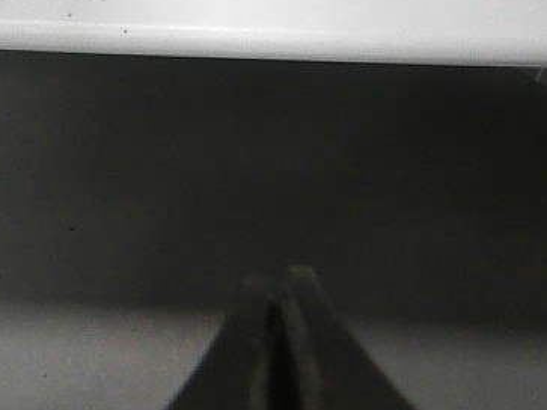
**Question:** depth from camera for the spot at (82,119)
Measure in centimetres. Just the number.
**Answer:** 119.3

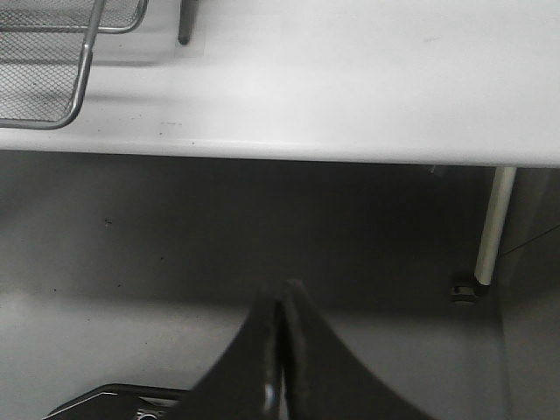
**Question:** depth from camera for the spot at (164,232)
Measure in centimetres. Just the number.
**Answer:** 117.3

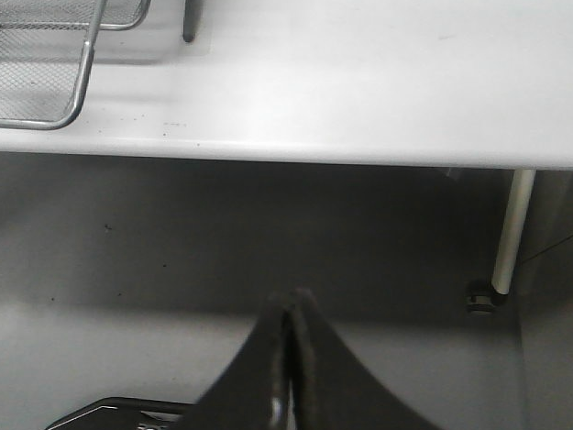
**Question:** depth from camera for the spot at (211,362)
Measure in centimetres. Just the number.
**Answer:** 107.7

